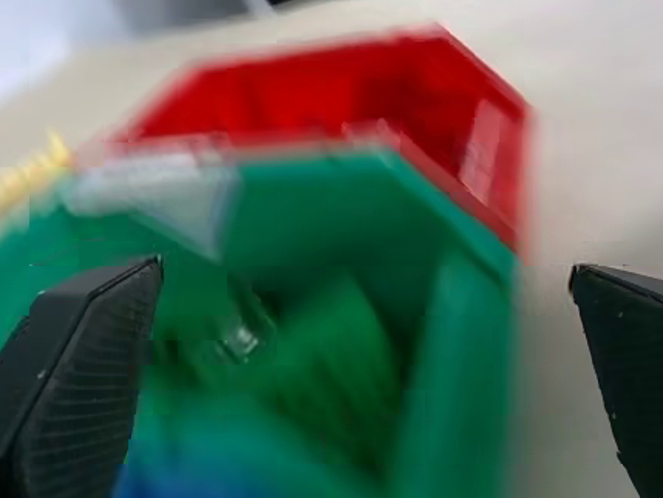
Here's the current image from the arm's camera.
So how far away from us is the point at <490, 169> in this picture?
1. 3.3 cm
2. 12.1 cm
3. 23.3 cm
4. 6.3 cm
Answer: 3. 23.3 cm
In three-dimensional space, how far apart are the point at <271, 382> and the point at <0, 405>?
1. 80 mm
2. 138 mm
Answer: 2. 138 mm
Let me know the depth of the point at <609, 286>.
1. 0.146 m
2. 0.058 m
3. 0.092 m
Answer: 3. 0.092 m
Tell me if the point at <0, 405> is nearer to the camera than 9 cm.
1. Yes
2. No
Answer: 1. Yes
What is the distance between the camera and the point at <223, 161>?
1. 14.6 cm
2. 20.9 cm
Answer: 2. 20.9 cm
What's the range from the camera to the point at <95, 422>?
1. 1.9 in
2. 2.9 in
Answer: 2. 2.9 in
